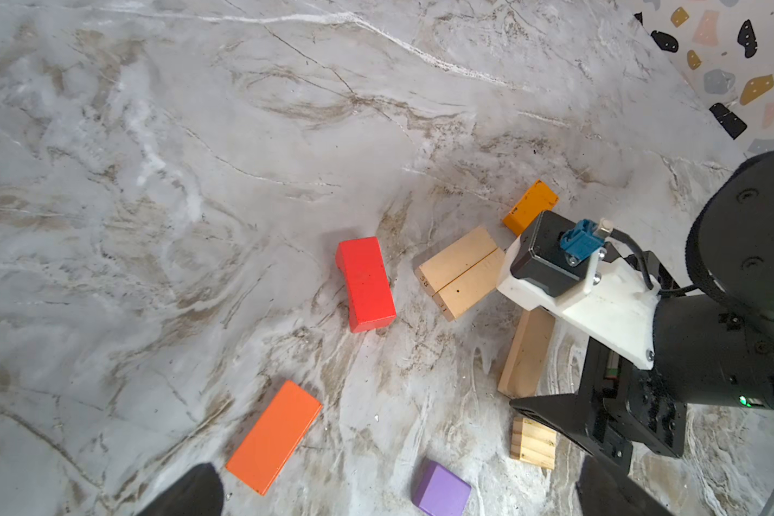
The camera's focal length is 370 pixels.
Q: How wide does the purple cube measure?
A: 3 cm
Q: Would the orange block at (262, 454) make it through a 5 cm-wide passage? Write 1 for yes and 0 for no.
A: 1
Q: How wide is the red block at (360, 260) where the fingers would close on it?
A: 3 cm
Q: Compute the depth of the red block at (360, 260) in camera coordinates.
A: 27 cm
